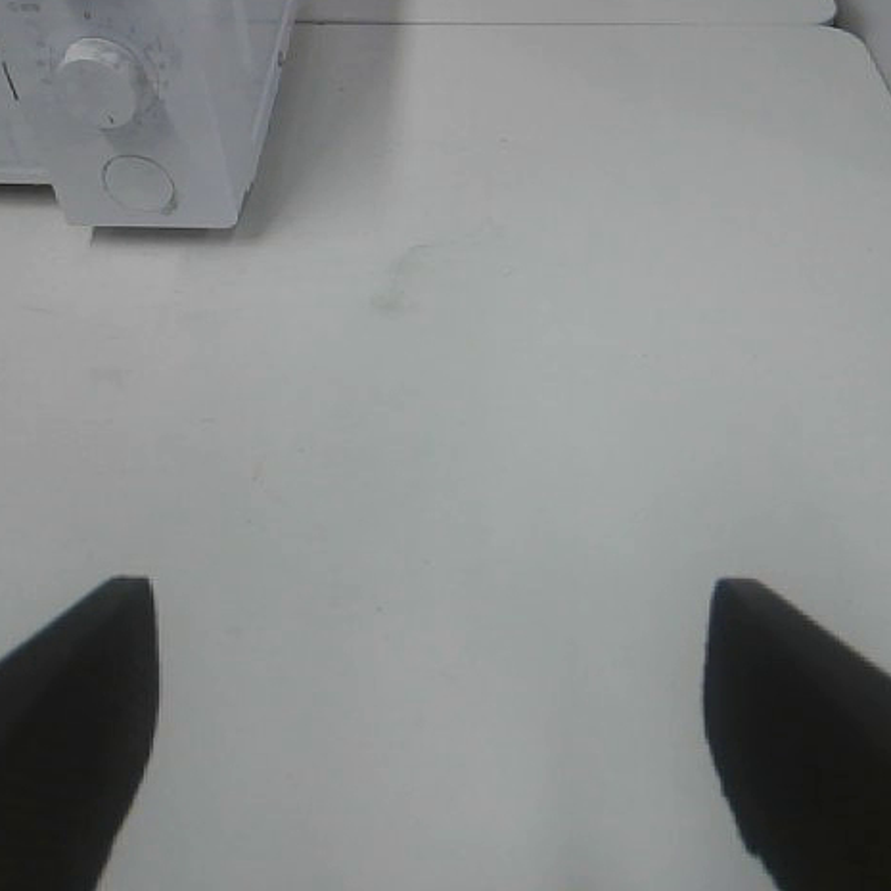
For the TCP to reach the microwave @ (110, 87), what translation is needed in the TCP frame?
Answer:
left 0.139 m / up 0.047 m / forward 0.356 m
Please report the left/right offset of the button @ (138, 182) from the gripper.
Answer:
left 0.144 m
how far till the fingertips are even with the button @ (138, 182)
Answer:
about 0.403 m
